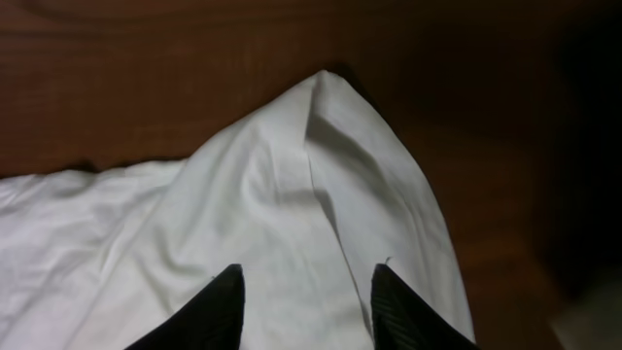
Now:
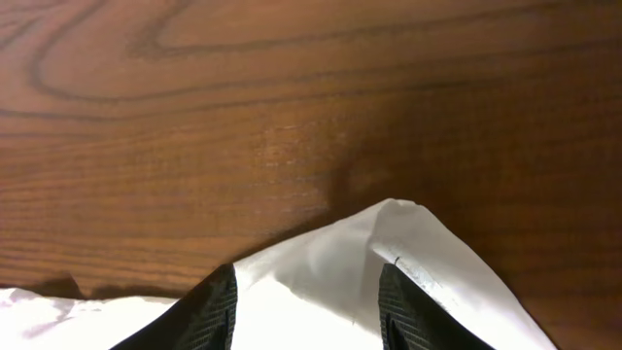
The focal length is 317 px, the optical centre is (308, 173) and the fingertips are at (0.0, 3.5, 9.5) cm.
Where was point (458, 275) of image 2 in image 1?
[366, 122]
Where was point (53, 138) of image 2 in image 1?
[56, 53]
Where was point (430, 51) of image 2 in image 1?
out of view
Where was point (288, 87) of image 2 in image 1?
[260, 11]
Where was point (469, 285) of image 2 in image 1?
[372, 128]
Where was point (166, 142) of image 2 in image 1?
[164, 54]
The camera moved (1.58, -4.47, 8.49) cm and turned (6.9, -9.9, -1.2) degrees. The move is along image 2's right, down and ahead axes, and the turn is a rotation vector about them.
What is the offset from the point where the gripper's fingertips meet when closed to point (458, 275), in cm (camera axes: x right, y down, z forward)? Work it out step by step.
In image 1: (366, 122)
Lens distortion: small
With the camera's turn undone = (366, 122) rotated by (-6.9, 9.9, 1.2) degrees = (425, 161)
Disparity in y = 161 - 275 = -114 px
Pixels from centre = 161 - 173 = -12 px
Depth = (focal length · move down - pixels from centre · move ahead) / disparity = (317 · (-4.47) - (-12) · 8.49) / (-114) = (-1416.99 - (-101.88)) / (-114) = -1315.11 / (-114) = 11.5 cm
Right of the camera = (x - centre x) · depth / focal length = (458 - 308) · 11.5 / 317 = 5.4 cm
Down from the camera = (y - centre y) · depth / focal length = (275 - 173) · 11.5 / 317 = 3.7 cm
Offset = (right, down, depth) - fingertips = (5.4, 3.7, 11.5) - (0.0, 3.5, 9.5) = (5.4, 0.2, 2.0) cm
Between the fingers? no
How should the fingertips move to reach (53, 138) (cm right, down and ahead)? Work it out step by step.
In image 1: (56, 53)
Lens distortion: small
With the camera's turn undone = (56, 53) rotated by (-6.9, 9.9, 1.2) degrees = (144, 101)
Disparity in x = 144 - 53 = 91 px
Pixels from centre = 144 - 308 = -164 px
Depth = (focal length · move right - pixels from centre · move ahead) / disparity = (317 · 1.58 - (-164) · 8.49) / 91 = (500.86 - (-1392.36)) / 91 = 1893.22 / 91 = 20.8 cm
Right of the camera ≈ -16.9 cm
Down from the camera ≈ -2.3 cm
Offset = (right, down, depth) - fingertips = (-16.9, -2.3, 20.8) - (0.0, 3.5, 9.5) = (-16.9, -5.8, 11.3) cm
Between the fingers? no
